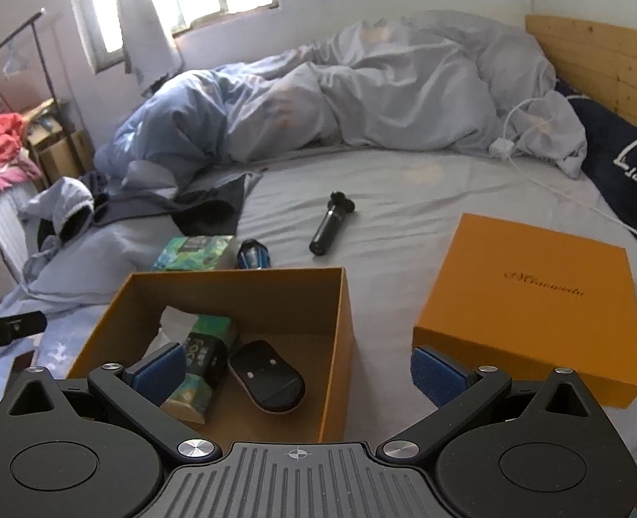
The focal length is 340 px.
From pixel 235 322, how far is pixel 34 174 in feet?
3.98

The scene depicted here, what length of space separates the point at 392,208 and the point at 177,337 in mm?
436

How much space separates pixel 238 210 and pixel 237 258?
17.8 centimetres

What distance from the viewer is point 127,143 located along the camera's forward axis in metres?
1.00

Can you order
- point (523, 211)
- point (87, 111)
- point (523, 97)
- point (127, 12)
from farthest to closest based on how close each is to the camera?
point (87, 111)
point (127, 12)
point (523, 97)
point (523, 211)

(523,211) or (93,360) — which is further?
(523,211)

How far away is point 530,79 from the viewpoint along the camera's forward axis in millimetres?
776

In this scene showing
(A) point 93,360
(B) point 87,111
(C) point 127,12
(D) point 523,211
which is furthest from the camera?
(B) point 87,111

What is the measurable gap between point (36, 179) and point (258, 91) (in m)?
0.94

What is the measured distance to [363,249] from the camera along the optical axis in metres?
0.55

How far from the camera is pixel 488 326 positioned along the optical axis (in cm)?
33.1

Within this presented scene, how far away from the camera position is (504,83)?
0.81 m

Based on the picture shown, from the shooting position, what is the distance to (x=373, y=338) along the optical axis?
407 millimetres

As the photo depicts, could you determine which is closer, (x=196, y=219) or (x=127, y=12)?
(x=196, y=219)

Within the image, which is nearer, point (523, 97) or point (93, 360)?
point (93, 360)

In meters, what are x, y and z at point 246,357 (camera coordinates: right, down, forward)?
(-0.078, 0.108, 0.369)

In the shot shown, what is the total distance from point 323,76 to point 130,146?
2.112 ft

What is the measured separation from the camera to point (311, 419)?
1.088 feet

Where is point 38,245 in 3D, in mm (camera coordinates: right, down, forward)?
(-692, -38, 662)

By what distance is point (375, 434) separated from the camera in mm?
310

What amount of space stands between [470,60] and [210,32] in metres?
0.98

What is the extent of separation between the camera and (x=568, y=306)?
1.054 feet

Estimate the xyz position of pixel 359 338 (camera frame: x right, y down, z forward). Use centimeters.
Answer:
(5.0, 9.5, 41.2)
